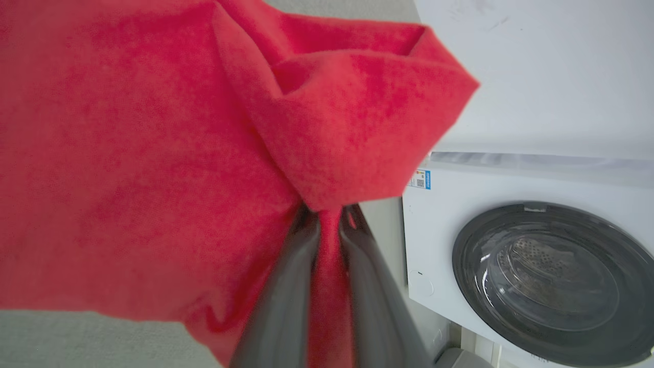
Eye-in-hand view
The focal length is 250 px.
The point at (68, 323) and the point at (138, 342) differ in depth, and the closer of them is the point at (68, 323).
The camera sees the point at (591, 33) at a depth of 0.410 m.
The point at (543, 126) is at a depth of 0.623 m.
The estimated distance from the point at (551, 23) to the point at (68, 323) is 0.730 m.
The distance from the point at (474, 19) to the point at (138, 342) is 0.685 m.
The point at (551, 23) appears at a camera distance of 0.428 m.
